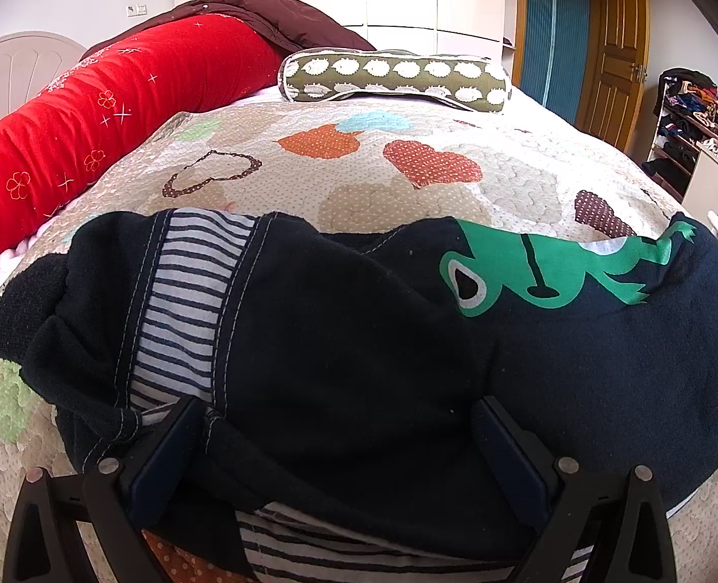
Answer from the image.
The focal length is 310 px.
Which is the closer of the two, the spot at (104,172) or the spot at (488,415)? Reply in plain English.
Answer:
Of the spot at (104,172) and the spot at (488,415), the shallower in depth is the spot at (488,415).
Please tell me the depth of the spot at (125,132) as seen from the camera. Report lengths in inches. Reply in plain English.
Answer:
Seen from the camera, the spot at (125,132) lies at a depth of 12.3 inches.
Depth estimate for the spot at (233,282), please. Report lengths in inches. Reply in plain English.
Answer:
Relative to the camera, the spot at (233,282) sits at a depth of 4.4 inches.
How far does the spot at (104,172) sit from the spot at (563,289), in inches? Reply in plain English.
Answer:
The real-world distance between the spot at (563,289) and the spot at (104,172) is approximately 21.0 inches.
